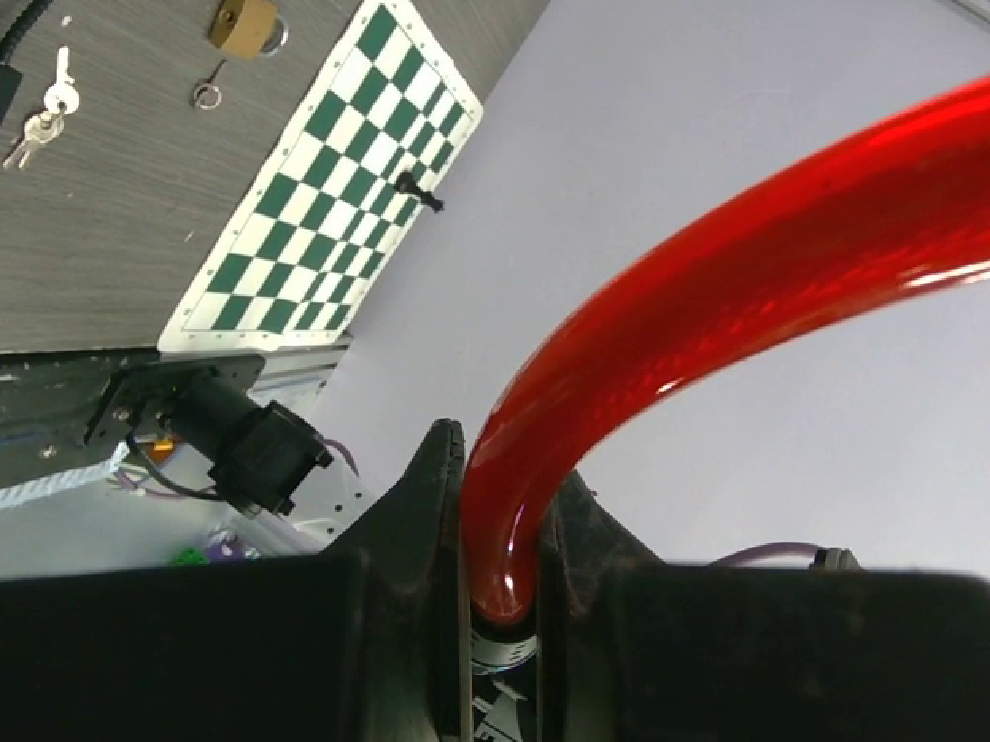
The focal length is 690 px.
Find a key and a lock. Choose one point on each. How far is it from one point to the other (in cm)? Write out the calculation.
Key: at (42, 131), depth ≈ 33.4 cm
Lock: at (247, 11), depth ≈ 38.8 cm
Offset in the image plane ≈ 11.7 cm
Depth offset = 38.8 − 33.4 = 5.4 cm
Distance = √(offset in the image plane² + depth offset²) = √(11.7² + 5.4²) = 12.9 cm
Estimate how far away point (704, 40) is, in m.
0.806
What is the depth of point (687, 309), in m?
0.064
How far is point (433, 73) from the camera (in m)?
0.645
